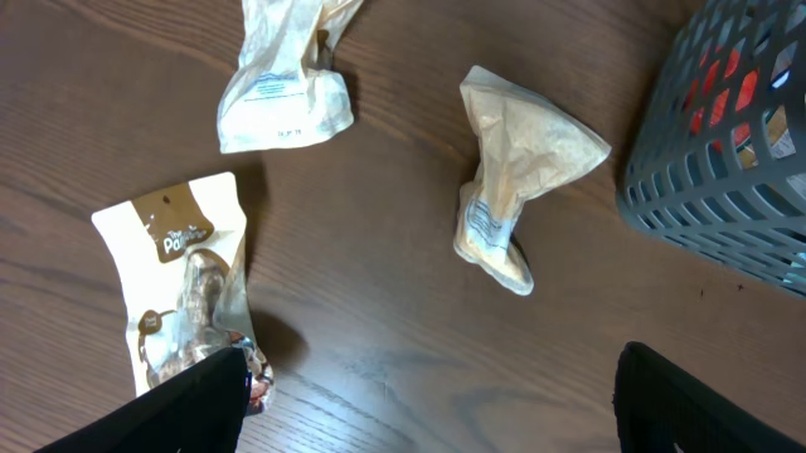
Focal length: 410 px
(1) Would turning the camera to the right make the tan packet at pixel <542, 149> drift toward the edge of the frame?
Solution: no
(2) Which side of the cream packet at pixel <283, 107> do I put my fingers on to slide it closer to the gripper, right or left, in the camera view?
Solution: left
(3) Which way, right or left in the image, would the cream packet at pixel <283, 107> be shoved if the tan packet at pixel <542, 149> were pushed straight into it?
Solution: left
